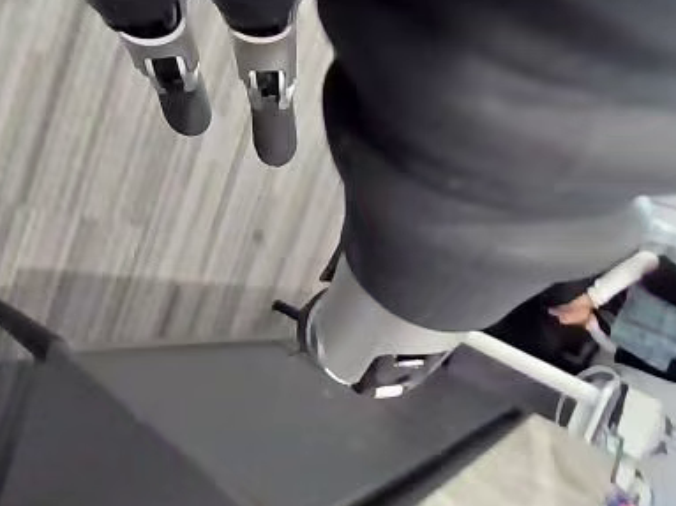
1. Is pixel column 378, row 156 or pixel column 6, row 374 the nearer one? Answer in a sentence.
The nearer one is pixel column 378, row 156.
2. please estimate depth for pixel column 140, row 254
Use cm. Tell me briefly.
Maybe 93.7 cm.
3. What depth does the camera see pixel column 433, row 328 at? Use cm. Tell me briefly.
7.9 cm.
4. What's the depth of pixel column 138, row 233 in this frame? Use cm. Answer in a sentence.
Its depth is about 91.6 cm.
5. How far does the camera sit from pixel column 345, row 346? Use cm. Tell me briefly.
Close to 8.8 cm.
6. Compute the depth of pixel column 498, row 425 in camera coordinates. Use cm. Tell me briefly.
Close to 86.2 cm.
7. How far off is pixel column 498, row 425 from pixel column 378, row 156? Use cm. Tell me briefly.
Roughly 89.0 cm.
